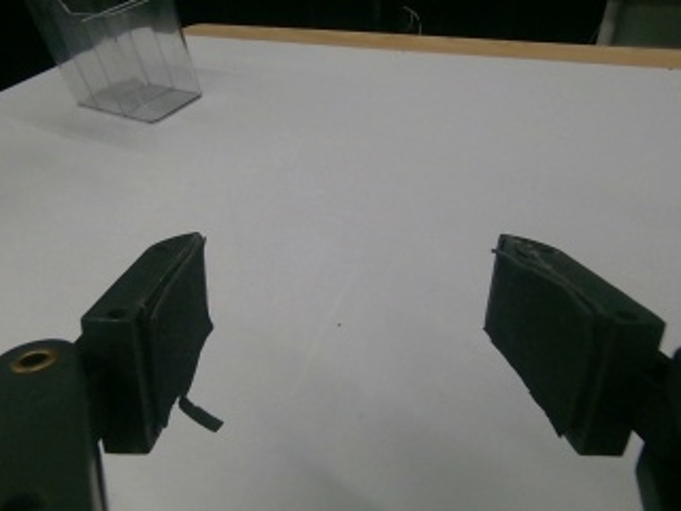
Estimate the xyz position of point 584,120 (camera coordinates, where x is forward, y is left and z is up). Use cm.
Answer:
(29.0, -14.8, 8.2)

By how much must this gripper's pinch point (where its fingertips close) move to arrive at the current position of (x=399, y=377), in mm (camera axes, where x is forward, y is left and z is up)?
(60, -20, -39)

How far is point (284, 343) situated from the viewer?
7.47 inches

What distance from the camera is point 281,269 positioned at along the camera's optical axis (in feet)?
0.732

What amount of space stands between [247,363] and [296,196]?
0.372 ft

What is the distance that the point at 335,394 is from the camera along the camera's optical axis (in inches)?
6.69

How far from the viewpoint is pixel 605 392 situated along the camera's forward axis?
71 millimetres

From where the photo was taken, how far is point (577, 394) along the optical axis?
7.4 centimetres

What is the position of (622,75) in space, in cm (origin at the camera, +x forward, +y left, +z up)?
(32.6, -19.2, 12.3)

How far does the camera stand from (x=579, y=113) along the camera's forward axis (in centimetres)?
29.6

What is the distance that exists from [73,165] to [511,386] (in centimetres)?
32.6

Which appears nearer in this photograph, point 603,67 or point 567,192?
point 567,192

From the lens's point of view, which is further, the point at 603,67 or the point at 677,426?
the point at 603,67

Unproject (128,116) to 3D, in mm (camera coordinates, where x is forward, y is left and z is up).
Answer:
(380, 179, 118)

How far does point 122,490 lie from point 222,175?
0.636 ft

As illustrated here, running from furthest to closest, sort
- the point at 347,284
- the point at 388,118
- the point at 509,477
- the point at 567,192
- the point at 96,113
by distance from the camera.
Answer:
1. the point at 96,113
2. the point at 388,118
3. the point at 567,192
4. the point at 347,284
5. the point at 509,477

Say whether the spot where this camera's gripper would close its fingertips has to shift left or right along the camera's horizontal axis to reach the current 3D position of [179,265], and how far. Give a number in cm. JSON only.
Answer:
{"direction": "left", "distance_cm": 3.1}

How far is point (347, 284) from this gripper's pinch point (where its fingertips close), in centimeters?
9.8

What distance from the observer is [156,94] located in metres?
0.372

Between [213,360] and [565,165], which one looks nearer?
[213,360]

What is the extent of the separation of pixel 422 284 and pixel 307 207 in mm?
85

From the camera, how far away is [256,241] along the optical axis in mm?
241

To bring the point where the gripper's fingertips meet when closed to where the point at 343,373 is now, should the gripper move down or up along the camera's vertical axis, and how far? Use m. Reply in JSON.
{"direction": "down", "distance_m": 0.038}

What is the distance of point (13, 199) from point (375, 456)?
0.299 m

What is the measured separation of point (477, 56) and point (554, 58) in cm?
6.3

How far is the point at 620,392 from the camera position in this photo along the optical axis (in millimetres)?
71

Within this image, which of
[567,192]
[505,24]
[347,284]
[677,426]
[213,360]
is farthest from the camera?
[505,24]
